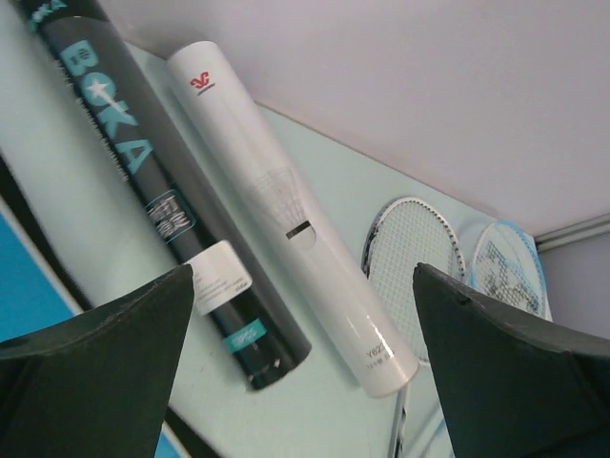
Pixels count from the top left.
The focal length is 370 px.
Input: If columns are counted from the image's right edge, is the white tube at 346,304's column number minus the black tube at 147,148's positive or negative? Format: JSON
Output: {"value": "negative"}
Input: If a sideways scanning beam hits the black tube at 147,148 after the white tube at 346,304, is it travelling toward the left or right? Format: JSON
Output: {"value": "left"}
